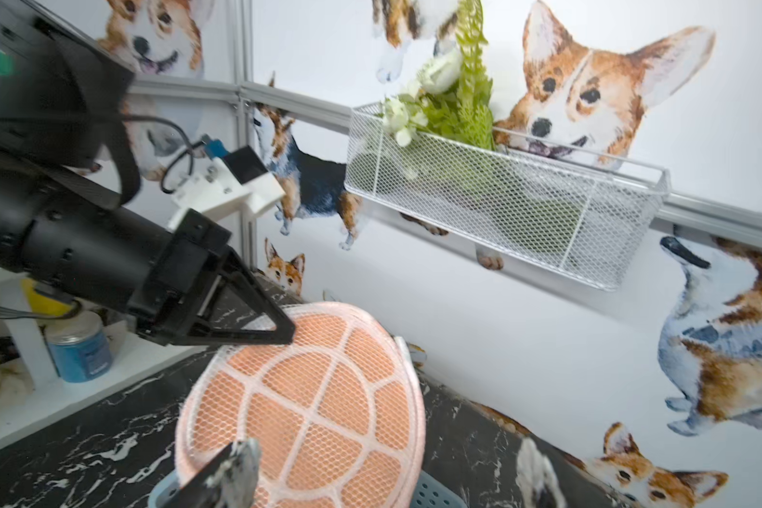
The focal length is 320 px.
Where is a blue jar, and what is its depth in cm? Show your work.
Location: (79, 348)
Edge pixels: (69, 319), (90, 379)
Size in pixels = √((90 - 69)² + (379 - 319)²) = 64 px
Physical size ≈ 9.3 cm
Distance = focal length · physical size / size in pixels = 320 · 9.3 / 64 = 46.5 cm
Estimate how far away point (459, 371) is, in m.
0.662
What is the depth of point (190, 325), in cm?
20.2
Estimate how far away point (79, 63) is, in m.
0.159
